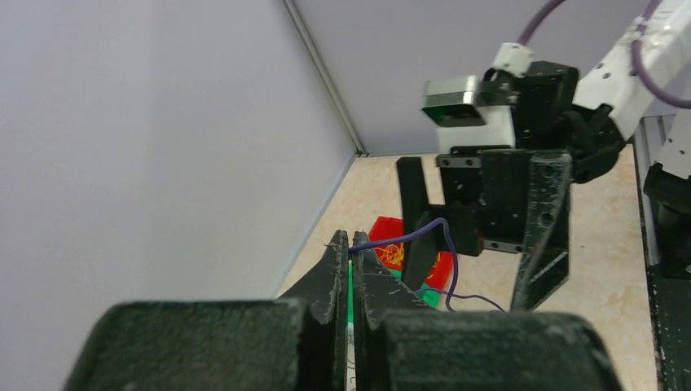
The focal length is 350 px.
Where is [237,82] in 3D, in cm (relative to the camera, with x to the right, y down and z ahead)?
(-25.4, -25.3, 78.5)

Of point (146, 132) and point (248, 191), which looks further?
point (248, 191)

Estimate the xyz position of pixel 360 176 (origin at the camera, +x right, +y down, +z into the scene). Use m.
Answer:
(0.028, -0.057, 1.055)

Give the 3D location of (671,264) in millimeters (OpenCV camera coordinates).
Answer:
(499, 107, 541)

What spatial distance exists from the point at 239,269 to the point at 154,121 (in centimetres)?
35.6

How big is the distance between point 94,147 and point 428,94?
55.8 centimetres

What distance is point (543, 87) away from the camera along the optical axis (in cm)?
28.7

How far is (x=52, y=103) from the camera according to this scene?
516 mm

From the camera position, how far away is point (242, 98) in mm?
796

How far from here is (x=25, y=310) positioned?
49.1 cm

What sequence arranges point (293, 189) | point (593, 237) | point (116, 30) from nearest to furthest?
1. point (116, 30)
2. point (593, 237)
3. point (293, 189)

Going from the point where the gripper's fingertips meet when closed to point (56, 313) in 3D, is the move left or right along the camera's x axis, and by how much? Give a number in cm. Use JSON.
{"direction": "left", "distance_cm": 2.8}

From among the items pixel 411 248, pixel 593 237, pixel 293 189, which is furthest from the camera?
pixel 293 189

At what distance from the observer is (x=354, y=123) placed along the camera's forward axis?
3.686ft

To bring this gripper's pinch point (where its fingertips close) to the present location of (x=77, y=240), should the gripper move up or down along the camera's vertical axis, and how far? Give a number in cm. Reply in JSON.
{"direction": "down", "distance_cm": 5.1}

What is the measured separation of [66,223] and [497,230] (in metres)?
0.606

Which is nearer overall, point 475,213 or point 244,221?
point 475,213

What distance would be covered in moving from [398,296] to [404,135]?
1.022 meters

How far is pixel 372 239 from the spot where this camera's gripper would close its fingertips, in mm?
617

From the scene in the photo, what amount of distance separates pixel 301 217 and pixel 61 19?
0.625m

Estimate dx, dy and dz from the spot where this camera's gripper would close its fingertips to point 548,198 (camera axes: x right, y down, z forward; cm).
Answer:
(13.2, -1.7, 8.5)

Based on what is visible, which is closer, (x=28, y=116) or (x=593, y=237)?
(x=28, y=116)

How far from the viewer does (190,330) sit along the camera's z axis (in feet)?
0.109

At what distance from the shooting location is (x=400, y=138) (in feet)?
3.573

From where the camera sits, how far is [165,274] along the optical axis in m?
0.657

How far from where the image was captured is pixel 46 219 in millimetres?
512

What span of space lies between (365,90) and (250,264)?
1.874ft
